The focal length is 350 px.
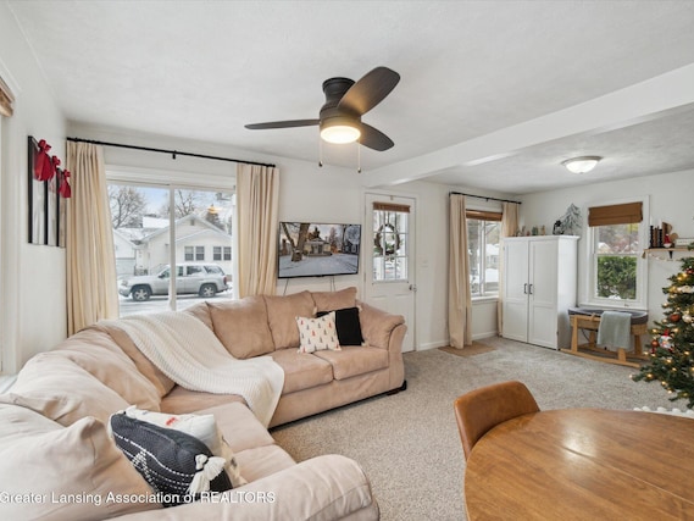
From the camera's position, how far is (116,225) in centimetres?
326

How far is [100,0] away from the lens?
1.50 metres

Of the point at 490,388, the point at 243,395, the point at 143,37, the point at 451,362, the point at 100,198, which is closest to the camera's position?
the point at 490,388

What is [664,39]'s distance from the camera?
5.66 ft

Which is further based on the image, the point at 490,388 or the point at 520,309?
the point at 520,309

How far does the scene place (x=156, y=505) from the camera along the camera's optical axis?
36.8 inches

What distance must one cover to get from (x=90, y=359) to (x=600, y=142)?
4373 millimetres

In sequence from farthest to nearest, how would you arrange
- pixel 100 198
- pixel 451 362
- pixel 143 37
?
1. pixel 451 362
2. pixel 100 198
3. pixel 143 37

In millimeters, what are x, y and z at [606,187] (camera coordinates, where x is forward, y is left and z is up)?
(4999, -3792, 1067)

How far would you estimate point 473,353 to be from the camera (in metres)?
4.87

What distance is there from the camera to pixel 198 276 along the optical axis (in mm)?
3607

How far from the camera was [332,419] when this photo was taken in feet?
9.67

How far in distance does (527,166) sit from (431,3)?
3.27m

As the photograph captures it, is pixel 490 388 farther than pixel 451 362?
No

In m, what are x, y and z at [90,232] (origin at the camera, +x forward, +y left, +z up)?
(2.96, 2.18, 0.24)

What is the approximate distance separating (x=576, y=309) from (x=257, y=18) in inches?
215

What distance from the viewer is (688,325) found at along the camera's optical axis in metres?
2.49

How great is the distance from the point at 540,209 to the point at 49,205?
6.32 m

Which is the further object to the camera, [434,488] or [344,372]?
[344,372]

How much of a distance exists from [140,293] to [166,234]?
614 mm

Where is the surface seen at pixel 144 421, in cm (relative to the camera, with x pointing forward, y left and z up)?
(113, 66, -52)

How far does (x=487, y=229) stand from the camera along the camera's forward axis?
586cm

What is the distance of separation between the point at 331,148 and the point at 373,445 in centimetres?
274
